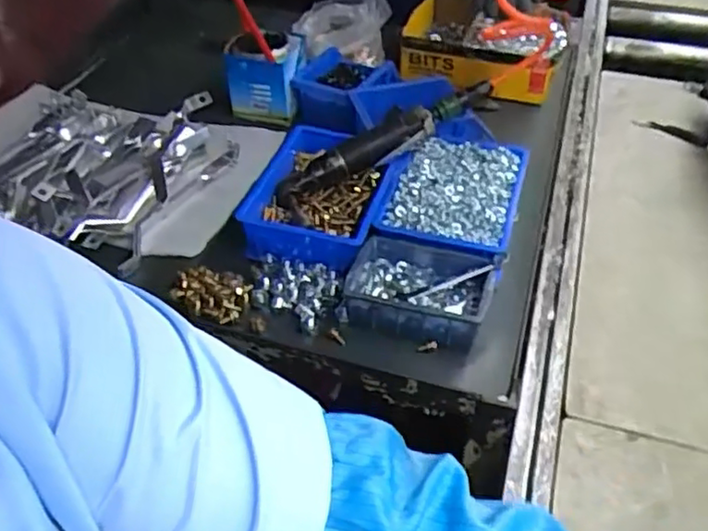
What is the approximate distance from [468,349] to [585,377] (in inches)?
4.68

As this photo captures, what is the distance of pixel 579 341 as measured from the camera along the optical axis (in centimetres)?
68.1

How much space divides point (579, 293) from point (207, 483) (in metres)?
0.599

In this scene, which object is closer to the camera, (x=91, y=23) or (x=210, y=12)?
(x=210, y=12)

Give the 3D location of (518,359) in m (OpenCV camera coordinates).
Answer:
(0.168, 0.096, 0.661)

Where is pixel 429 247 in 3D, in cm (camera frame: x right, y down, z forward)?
(8.1, -1.9, 70.1)

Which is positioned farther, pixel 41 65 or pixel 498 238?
pixel 41 65

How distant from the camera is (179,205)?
0.815 m

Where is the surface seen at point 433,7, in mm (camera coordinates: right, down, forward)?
(139, -448, 1127)

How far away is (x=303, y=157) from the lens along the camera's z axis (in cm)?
84.9

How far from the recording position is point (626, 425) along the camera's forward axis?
61.3 centimetres

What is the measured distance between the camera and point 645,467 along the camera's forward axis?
1.919ft

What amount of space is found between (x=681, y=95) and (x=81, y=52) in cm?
136.0

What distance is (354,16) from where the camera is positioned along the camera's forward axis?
114.7 cm

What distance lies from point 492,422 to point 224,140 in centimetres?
51.7

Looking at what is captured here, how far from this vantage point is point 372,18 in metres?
1.123

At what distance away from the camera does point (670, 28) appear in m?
1.318

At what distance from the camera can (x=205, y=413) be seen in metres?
0.245

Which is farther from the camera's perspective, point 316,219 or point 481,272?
point 316,219

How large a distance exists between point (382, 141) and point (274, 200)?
0.151 m

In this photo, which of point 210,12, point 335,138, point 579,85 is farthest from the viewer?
point 210,12

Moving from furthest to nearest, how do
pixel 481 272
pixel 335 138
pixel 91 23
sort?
pixel 91 23, pixel 335 138, pixel 481 272

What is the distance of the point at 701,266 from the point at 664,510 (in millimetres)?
330
